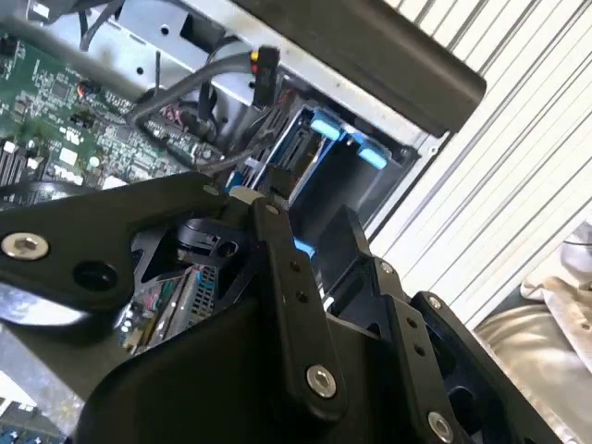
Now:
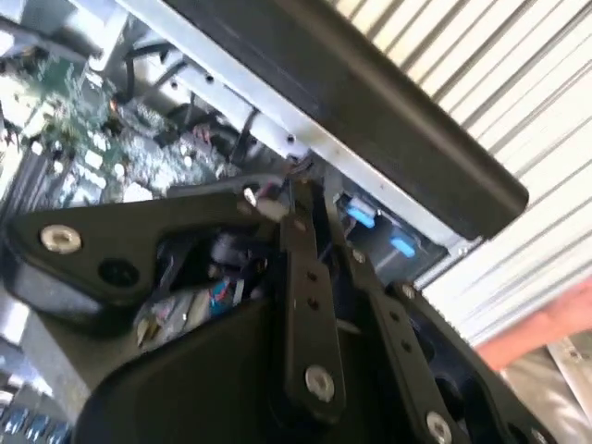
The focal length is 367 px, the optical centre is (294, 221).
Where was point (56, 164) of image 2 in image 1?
[30, 161]
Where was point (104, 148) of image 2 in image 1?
[77, 143]
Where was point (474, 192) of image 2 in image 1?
[431, 81]
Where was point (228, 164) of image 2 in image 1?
[203, 143]
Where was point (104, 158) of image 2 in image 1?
[79, 153]
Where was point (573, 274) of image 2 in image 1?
[565, 221]
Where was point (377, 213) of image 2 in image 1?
[342, 127]
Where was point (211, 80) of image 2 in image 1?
[166, 32]
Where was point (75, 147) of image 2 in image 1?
[49, 146]
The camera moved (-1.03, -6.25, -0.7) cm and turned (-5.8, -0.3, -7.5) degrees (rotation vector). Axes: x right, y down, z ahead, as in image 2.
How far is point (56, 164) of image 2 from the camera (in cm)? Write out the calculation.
In image 1: (30, 161)
Lens distortion: small
Without the rotation = (30, 161) rotated by (5.8, 0.3, 7.5) degrees = (39, 87)
Disparity in y = 87 - 164 = -77 px
Pixels from centre = 87 - 221 = -134 px
Depth = (focal length * move down - pixels from centre * move ahead) / disparity = (367 * (-6.25) - (-134) * (-0.7)) / (-77) = (-2293.75 - 93.8) / (-77) = -2387.55 / (-77) = 31.0 cm
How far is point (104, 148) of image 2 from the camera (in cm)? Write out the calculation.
In image 1: (77, 143)
Lens distortion: small
Without the rotation = (77, 143) rotated by (5.8, 0.3, 7.5) degrees = (88, 75)
Disparity in y = 75 - 148 = -73 px
Pixels from centre = 75 - 221 = -146 px
Depth = (focal length * move down - pixels from centre * move ahead) / disparity = (367 * (-6.25) - (-146) * (-0.7)) / (-73) = (-2293.75 - 102.2) / (-73) = -2395.95 / (-73) = 32.8 cm
